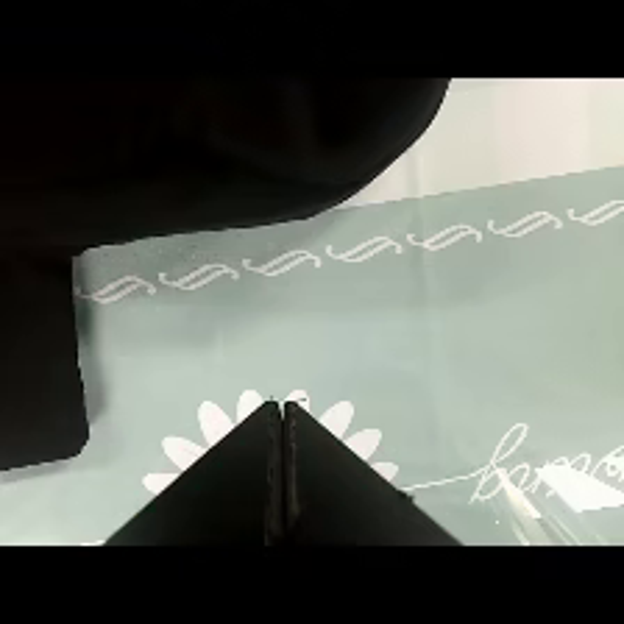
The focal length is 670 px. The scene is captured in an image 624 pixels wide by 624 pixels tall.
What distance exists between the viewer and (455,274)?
0.29 meters

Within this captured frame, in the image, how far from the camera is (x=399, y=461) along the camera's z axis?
12.28 inches

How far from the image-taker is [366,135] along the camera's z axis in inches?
10.42

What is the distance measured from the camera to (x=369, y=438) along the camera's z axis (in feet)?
1.01

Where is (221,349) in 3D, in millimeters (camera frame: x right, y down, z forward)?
(-30, 12, 290)

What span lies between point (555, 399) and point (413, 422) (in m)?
0.07

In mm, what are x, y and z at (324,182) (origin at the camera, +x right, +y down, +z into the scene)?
(14, -57, 270)

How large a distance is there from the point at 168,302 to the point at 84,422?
0.06 m

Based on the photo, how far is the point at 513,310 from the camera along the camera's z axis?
0.30m

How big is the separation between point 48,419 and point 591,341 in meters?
0.24

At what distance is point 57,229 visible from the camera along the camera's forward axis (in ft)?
0.86

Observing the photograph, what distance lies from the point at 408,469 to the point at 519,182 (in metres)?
0.14

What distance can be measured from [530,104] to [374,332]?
0.378 feet

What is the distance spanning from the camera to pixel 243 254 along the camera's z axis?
280 mm

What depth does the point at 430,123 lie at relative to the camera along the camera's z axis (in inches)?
10.82

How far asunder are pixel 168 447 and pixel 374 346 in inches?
4.01

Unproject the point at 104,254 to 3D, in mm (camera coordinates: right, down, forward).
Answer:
(-76, -28, 274)

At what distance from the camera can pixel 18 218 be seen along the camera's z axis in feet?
0.84
